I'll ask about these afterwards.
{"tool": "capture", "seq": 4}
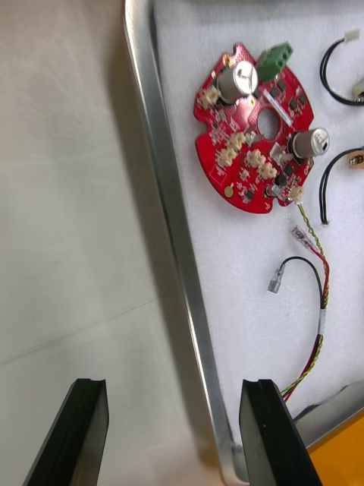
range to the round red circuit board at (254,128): 18.3 centimeters.
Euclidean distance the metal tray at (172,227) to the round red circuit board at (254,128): 8.0 centimeters.
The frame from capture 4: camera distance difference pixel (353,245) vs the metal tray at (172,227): 9.1 centimeters.
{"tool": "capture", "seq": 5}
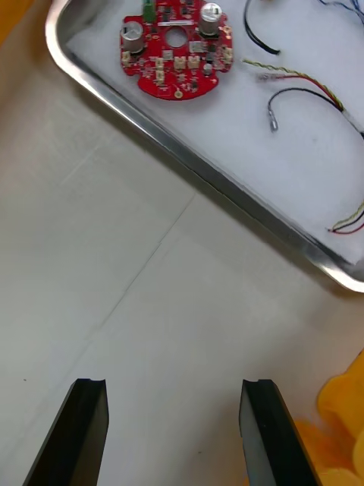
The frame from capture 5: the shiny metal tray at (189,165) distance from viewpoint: 25.8 centimeters.
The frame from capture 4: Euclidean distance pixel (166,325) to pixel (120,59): 15.7 centimeters.
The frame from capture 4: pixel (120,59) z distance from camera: 14.9 centimeters.
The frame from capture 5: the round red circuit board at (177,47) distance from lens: 24.8 centimeters.
